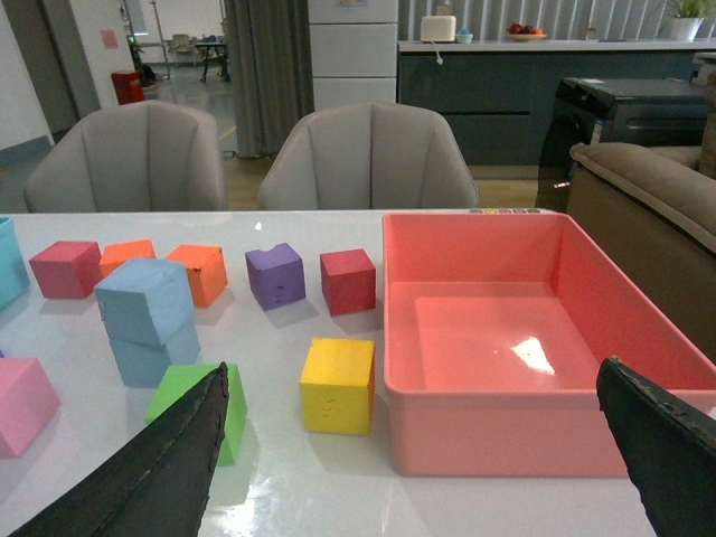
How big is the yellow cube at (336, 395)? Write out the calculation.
Real size ≈ 8.5 cm
Opposite edges: (335, 433), (339, 339)
Size in the image = √((339 − 335)² + (433 − 339)²) = 94 px
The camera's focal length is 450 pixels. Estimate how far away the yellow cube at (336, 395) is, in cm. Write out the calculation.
Depth = focal length × real size / size in the image = 450 × 8.5 / 94 = 40.7 cm
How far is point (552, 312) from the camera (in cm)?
56.3
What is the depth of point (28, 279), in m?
0.644
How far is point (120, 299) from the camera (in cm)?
39.8
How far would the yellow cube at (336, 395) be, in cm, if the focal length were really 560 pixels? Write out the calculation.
Depth = focal length × real size / size in the image = 560 × 8.5 / 94 = 50.6 cm
